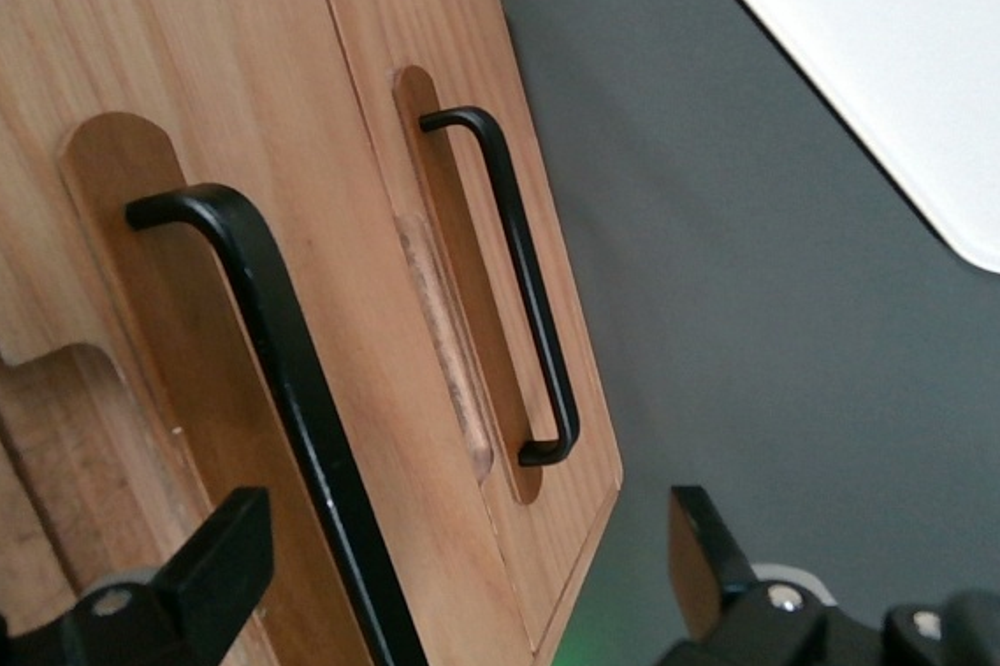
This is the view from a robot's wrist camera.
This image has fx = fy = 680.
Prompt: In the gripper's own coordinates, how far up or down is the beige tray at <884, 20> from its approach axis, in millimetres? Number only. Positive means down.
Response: -149

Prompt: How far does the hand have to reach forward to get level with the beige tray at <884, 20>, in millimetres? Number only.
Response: 188

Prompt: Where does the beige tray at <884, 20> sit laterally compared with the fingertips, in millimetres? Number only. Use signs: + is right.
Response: +190

